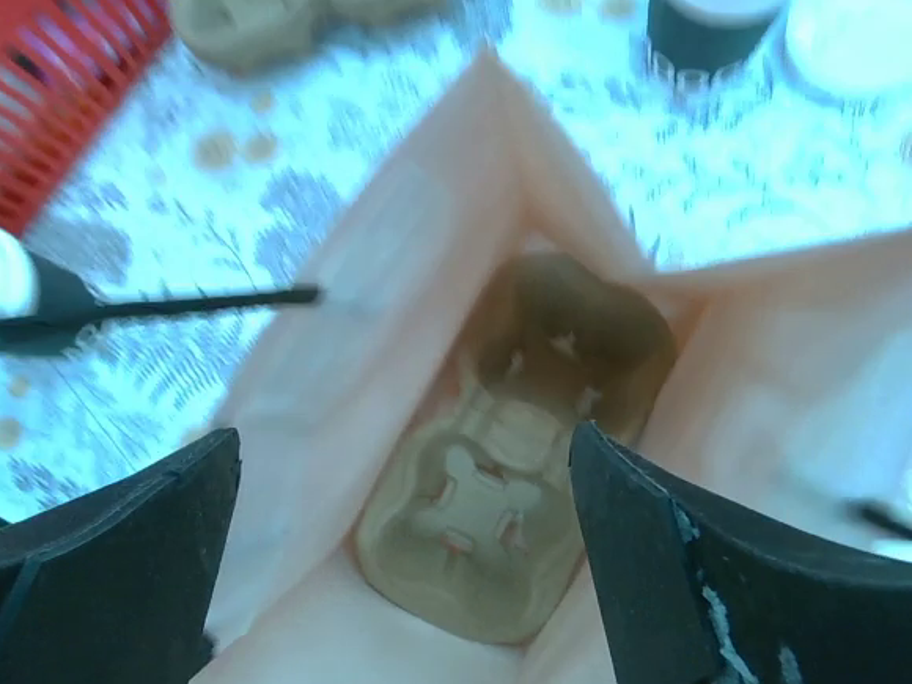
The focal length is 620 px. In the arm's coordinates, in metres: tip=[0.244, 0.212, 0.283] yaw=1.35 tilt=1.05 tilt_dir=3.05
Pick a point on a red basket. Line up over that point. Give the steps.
Red basket: at (19, 66)
Spot straight below the gripper: (500, 459)
Error right in the image: about -0.312 m
Error up in the image: about 0.268 m
Image right, in the arm's axes = (cos(yaw), sin(yaw)) = (cos(1.35), sin(1.35)) = (0.219, 0.976)
Image up, in the arm's axes = (-sin(yaw), cos(yaw)) = (-0.976, 0.219)
Move = error right * image right + error up * image up = -0.312 * (0.219, 0.976) + 0.268 * (-0.976, 0.219) = (-0.330, -0.246) m
New position = tip + move = (0.244, 0.212) + (-0.330, -0.246) = (-0.086, -0.034) m
Distance to move = sqrt((-0.330)^2 + (-0.246)^2) = 0.412 m
Lined up before the move (within 0.02 m)? 0.412 >= 0.02, so no
